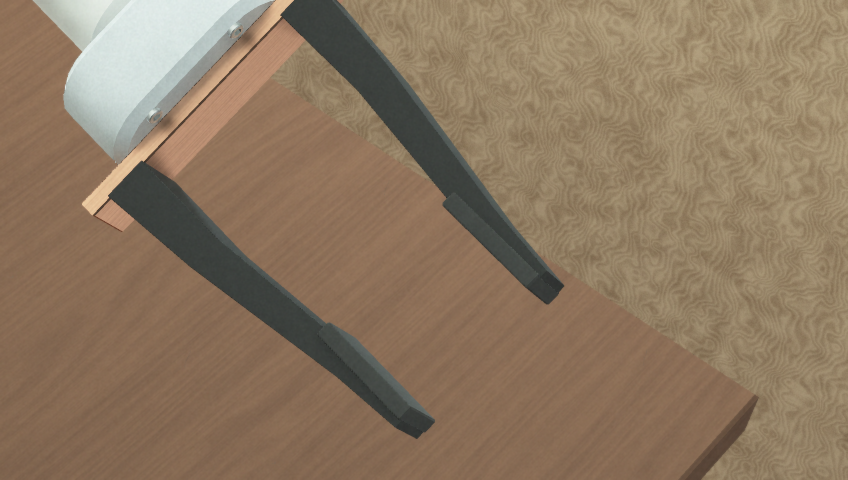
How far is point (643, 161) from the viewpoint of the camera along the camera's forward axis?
162.5cm

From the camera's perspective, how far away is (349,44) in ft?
2.491

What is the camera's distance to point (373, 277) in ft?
4.138

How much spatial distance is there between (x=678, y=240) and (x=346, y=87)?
0.255 meters

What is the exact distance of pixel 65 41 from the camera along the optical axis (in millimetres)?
1332

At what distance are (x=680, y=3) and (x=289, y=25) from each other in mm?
791

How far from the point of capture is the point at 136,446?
3.828ft

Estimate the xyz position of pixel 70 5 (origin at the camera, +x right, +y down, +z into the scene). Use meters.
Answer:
(-0.104, -0.069, 0.784)

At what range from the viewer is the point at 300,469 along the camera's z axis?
117.5 centimetres

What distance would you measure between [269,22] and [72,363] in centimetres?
45.2

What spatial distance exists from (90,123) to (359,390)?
4.60 inches

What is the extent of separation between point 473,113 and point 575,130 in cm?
7.9

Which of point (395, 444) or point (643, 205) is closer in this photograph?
point (395, 444)

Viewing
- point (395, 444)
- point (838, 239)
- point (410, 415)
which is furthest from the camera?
point (838, 239)

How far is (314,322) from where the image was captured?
74.5cm

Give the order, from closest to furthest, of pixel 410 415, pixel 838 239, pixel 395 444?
pixel 410 415 < pixel 395 444 < pixel 838 239

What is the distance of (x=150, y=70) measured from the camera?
2.512 ft

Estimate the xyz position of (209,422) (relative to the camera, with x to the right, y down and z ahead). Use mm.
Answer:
(-96, 81, 1183)

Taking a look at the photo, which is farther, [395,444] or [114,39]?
[395,444]

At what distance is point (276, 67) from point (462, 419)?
17.66 inches

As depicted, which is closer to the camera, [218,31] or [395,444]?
[218,31]

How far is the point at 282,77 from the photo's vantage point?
1.784 meters

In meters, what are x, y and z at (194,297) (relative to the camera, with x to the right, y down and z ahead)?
(-0.106, 0.027, 1.232)
